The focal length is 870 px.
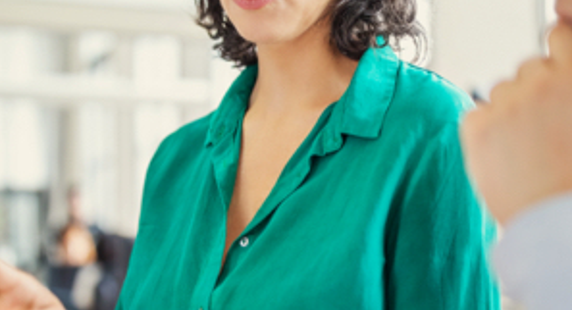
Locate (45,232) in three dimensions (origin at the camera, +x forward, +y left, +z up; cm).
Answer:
(1120, 308, -99)

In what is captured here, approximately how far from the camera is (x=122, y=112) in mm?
9755

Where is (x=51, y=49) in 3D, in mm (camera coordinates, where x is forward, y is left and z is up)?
(12142, 3248, 1464)

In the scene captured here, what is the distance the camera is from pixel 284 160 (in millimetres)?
1098

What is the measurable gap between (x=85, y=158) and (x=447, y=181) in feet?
35.3

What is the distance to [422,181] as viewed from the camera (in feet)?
3.14

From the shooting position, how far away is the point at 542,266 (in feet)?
1.75

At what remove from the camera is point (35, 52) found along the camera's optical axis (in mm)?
12021

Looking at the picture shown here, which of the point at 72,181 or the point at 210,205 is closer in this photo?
the point at 210,205

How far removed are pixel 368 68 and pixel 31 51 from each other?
1156 centimetres

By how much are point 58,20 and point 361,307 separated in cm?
250

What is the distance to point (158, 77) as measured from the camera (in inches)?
375

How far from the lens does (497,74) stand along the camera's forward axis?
20.2 ft

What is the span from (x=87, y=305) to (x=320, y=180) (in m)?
5.74

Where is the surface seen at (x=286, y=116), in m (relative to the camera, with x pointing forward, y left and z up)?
(1.13, 0.00, 0.05)

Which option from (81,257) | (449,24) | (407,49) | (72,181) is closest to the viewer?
(407,49)

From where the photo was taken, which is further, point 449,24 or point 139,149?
point 139,149

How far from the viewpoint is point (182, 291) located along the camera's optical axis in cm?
106

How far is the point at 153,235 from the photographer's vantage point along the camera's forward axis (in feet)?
3.90

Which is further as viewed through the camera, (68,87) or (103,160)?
(103,160)

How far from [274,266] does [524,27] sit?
5.66m

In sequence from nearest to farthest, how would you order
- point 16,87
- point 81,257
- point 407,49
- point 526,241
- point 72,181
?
point 526,241
point 407,49
point 16,87
point 81,257
point 72,181

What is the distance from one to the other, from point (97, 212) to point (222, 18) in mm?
9920
